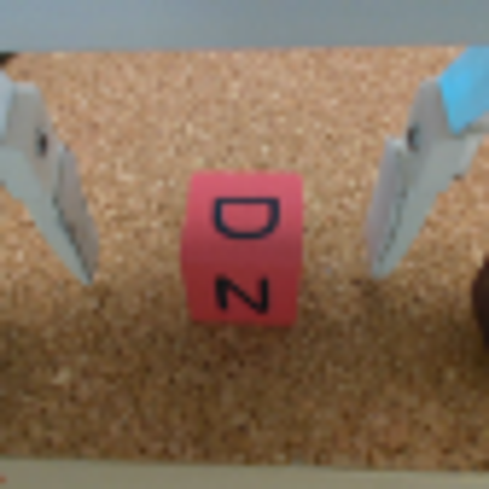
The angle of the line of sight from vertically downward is 36°.
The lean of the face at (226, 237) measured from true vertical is 76°.
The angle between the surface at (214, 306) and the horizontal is 87°.
